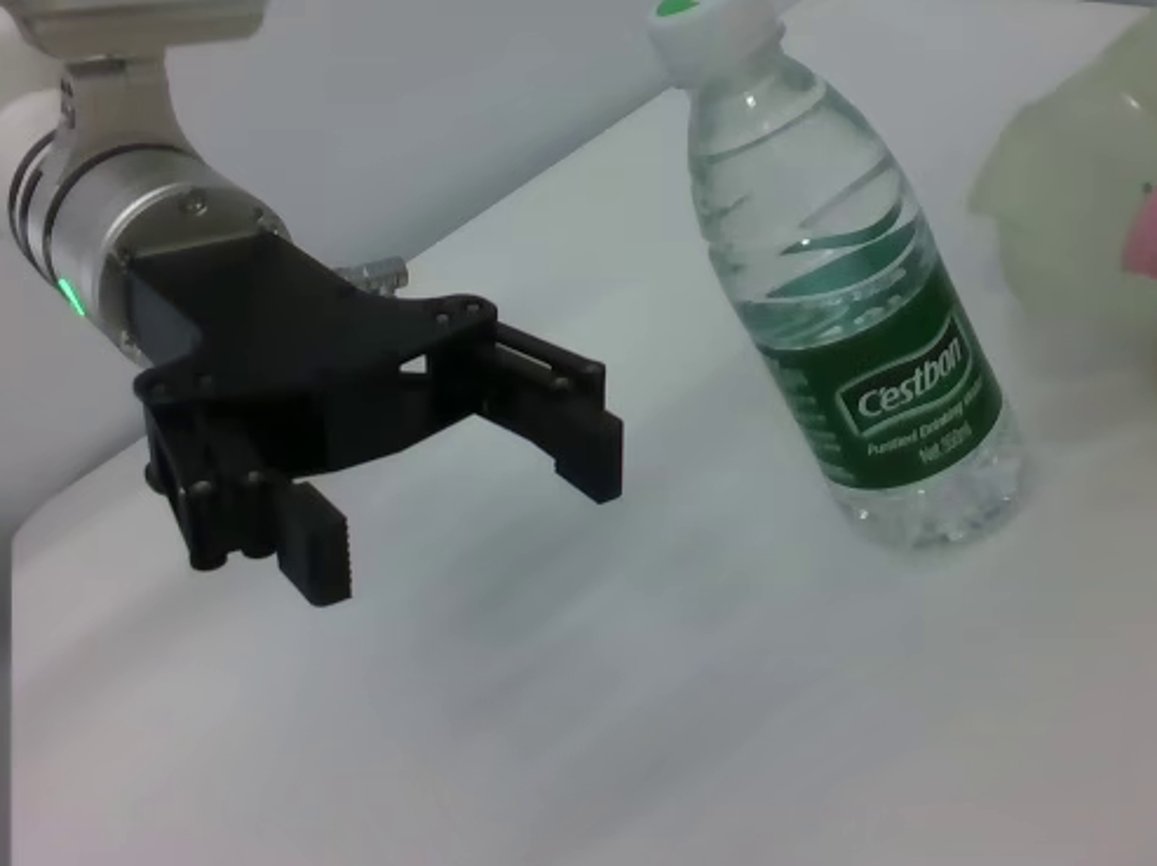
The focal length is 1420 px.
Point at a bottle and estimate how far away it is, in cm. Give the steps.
Location: (824, 256)
Edges: (735, 304), (923, 219)
Apparent span = sqrt((923 - 735)^2 + (304 - 219)^2) = 206 px
Actual span ≈ 5.6 cm
Depth = focal length * actual span / apparent span = 1420 * 5.6 / 206 = 38.6 cm
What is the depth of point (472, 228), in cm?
84.8
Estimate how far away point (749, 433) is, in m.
0.525
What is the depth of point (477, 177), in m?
0.872
